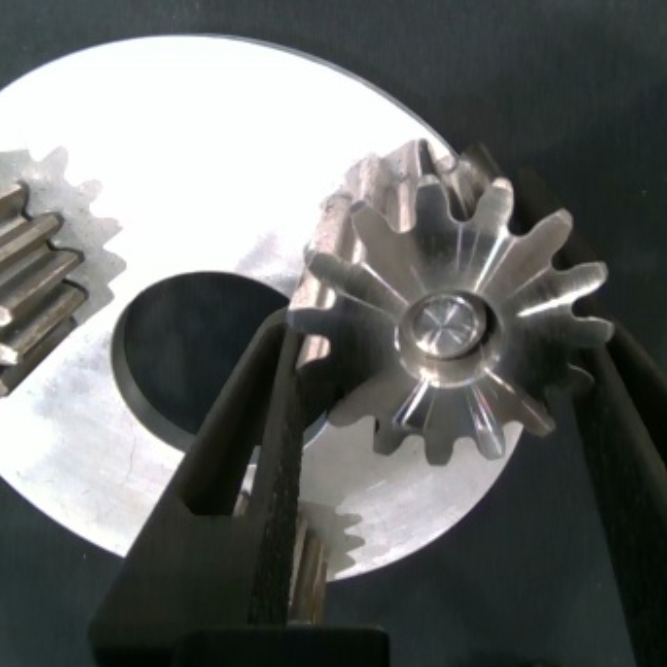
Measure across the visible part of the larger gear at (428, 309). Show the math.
Actual size: about 4.7 cm
Opposite edges: (310, 257), (590, 380)
Size in pixels = sqrt((590 - 310)^2 + (380 - 257)^2) = 306 px
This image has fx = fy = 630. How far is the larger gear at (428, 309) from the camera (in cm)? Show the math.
Distance from the camera = focal length * actual size / size in pixels = 630 * 4.7 / 306 = 9.7 cm
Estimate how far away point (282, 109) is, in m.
0.111
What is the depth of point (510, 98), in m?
0.117
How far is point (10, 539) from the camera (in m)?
0.180
